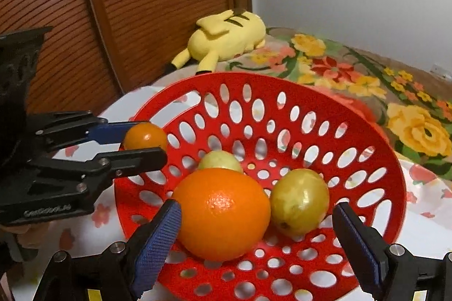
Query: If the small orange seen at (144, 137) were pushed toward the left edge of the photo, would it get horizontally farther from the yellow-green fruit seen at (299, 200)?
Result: Yes
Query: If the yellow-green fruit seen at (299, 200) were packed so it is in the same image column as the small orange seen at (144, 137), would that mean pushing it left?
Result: Yes
